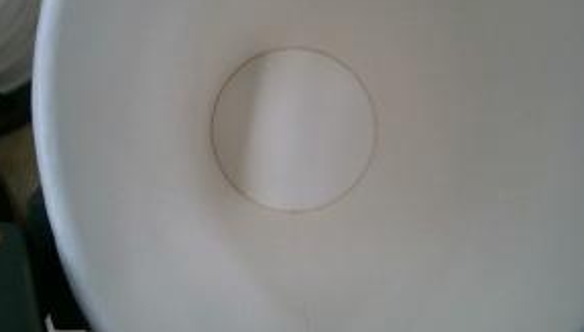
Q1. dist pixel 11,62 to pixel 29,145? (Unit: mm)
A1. 40 mm.

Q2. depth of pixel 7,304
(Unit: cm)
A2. 5.5 cm.

